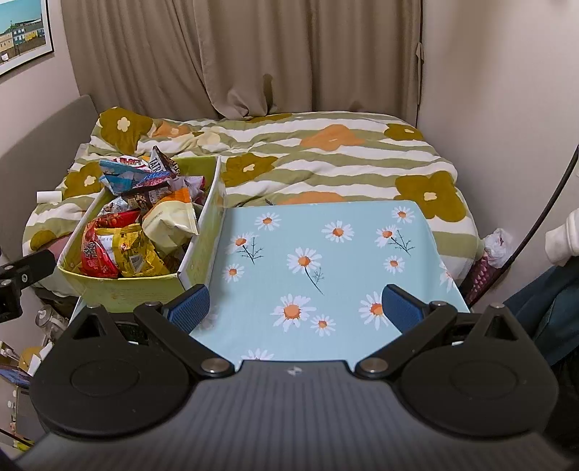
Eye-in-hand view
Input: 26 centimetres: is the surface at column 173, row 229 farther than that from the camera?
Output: yep
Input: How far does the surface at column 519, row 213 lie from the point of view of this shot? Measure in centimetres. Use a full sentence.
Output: In this image, the depth of the surface at column 519, row 213 is roughly 70.5 centimetres.
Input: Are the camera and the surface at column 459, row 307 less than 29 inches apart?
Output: yep
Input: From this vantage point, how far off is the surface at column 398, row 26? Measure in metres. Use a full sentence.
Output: From the lens, the surface at column 398, row 26 is about 1.113 metres away.
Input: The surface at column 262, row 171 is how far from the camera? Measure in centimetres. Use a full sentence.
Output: In camera coordinates, the surface at column 262, row 171 has a depth of 100.6 centimetres.
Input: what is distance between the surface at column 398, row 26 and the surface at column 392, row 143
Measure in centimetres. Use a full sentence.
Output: The distance from the surface at column 398, row 26 to the surface at column 392, row 143 is 75.1 centimetres.
